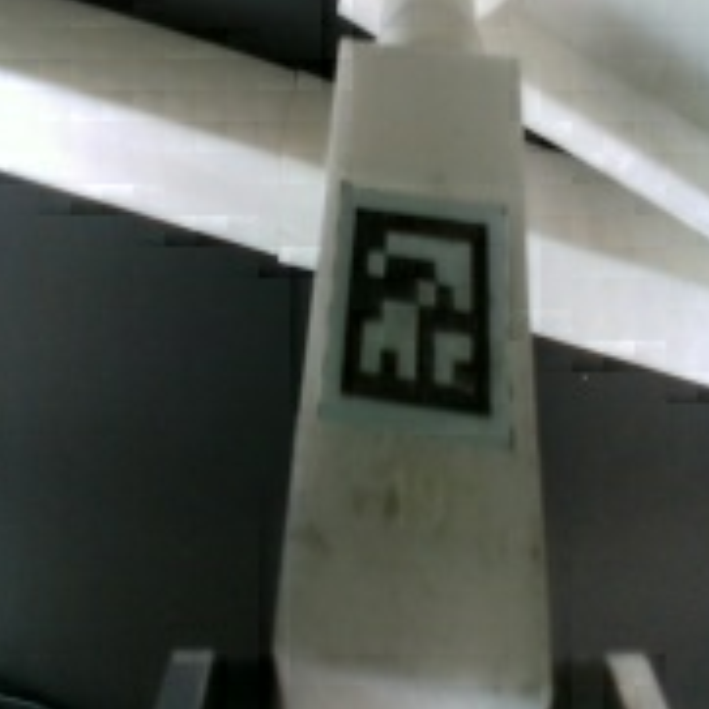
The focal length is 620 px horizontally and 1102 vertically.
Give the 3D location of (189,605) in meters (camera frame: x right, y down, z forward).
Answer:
(-0.085, 0.073, 0.321)

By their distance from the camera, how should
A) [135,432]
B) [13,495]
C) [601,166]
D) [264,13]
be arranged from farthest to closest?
1. [13,495]
2. [135,432]
3. [264,13]
4. [601,166]

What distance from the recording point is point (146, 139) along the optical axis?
0.181 m

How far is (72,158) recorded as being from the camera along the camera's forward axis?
7.30 inches

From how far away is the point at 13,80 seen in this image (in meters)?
0.178

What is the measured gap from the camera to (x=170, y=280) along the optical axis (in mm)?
240

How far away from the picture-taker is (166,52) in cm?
19.3

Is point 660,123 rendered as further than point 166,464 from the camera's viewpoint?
No

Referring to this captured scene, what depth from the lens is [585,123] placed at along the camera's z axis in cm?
17.0

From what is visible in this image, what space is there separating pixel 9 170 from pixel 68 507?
0.137 m

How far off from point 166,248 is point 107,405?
2.44 inches

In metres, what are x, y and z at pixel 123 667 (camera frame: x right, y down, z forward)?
(-0.130, 0.100, 0.351)

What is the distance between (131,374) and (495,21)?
6.66 inches

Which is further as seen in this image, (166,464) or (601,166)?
(166,464)

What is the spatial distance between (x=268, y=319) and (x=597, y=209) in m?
0.122

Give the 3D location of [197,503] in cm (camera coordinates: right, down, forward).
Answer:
(-7.3, 3.9, 29.0)

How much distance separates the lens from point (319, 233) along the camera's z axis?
0.188 metres

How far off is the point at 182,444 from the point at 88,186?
3.98 inches

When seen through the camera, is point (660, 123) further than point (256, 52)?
No

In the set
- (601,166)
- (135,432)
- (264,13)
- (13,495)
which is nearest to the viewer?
(601,166)

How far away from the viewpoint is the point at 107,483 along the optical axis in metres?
0.291

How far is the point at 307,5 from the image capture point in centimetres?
19.3

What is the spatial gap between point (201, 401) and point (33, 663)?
176 millimetres
